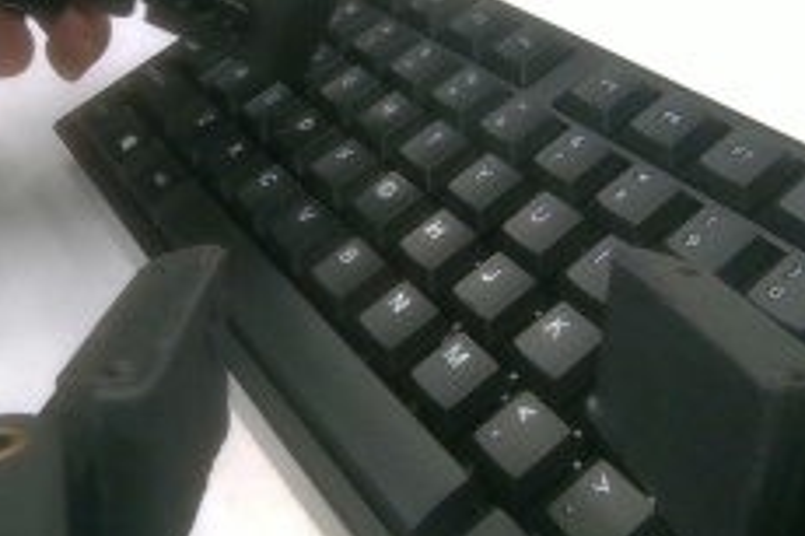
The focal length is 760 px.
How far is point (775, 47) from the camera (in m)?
0.211
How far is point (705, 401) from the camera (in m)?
0.075
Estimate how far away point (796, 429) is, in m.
0.066
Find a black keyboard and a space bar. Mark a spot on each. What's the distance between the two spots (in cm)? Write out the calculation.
Black keyboard: at (421, 190), depth ≈ 18.8 cm
Space bar: at (411, 481), depth ≈ 14.0 cm
Offset across the image ≈ 5.8 cm
Depth offset = 18.8 - 14.0 = 4.8 cm
Distance = √(offset across the image² + depth offset²) = √(5.8² + 4.8²) = 7.5 cm
